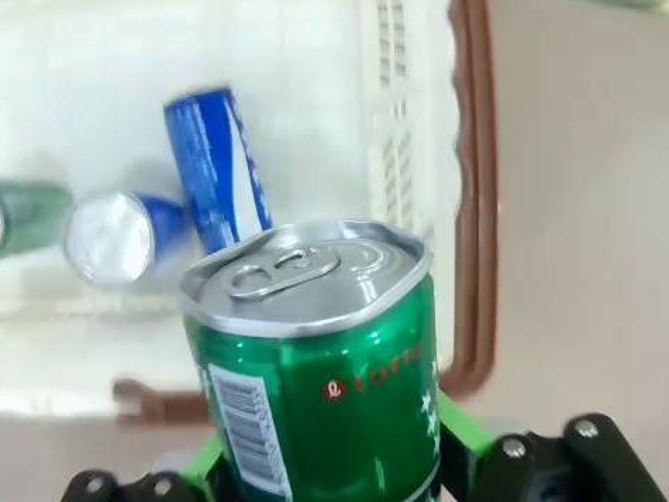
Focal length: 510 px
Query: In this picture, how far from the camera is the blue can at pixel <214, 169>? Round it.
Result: approx. 32 cm
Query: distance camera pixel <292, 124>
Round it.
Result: approx. 37 cm
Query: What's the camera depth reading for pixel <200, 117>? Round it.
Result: approx. 32 cm
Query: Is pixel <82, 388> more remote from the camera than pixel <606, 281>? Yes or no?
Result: no
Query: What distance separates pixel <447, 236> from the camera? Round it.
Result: approx. 21 cm
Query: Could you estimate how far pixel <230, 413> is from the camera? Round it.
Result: approx. 10 cm
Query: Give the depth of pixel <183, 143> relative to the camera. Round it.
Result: approx. 32 cm
